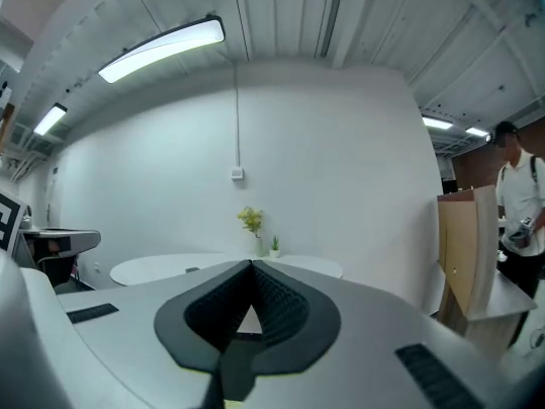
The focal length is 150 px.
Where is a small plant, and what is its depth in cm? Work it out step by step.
Position in the image: (252, 218)
Endpoints: (238, 217), (261, 224)
Apparent size = sqrt((261 - 238)**2 + (224 - 217)**2) = 24 px
Physical size ~ 15.8 cm
Distance from the camera = focal length * physical size / apparent size = 150 * 15.8 / 24 = 98.8 cm
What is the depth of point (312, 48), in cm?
124.1
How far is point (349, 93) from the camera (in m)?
1.203
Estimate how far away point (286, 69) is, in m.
1.333
